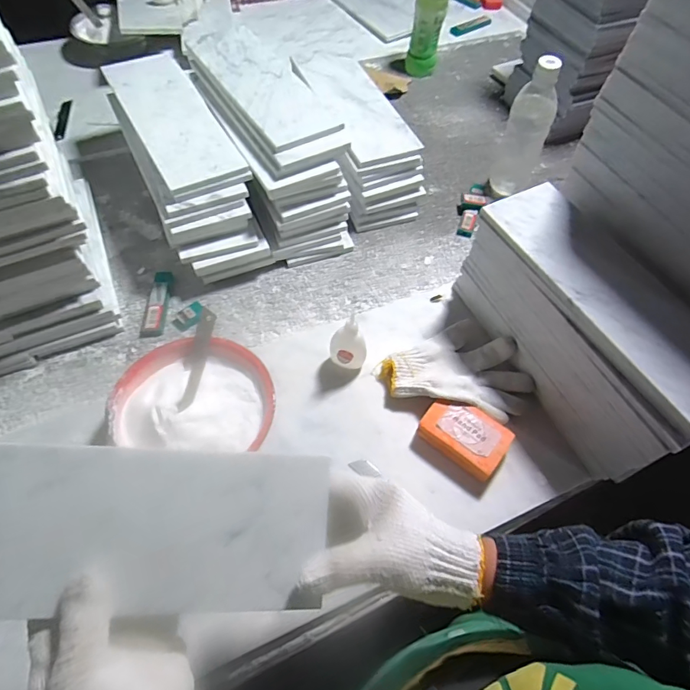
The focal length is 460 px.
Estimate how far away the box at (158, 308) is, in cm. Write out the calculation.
Edges: (166, 271), (149, 337)
Real size across the line of sight ≈ 9.1 cm
Size in the image = √((166 - 149)² + (337 - 271)²) = 68 px
Distance = focal length · real size / size in the image = 460 · 9.1 / 68 = 61.6 cm
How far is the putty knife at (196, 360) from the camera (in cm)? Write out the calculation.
Edges: (210, 310), (181, 411)
Real size across the line of sight ≈ 11.5 cm
Size in the image = √((210 - 181)² + (411 - 310)²) = 105 px
Distance = focal length · real size / size in the image = 460 · 11.5 / 105 = 50.4 cm
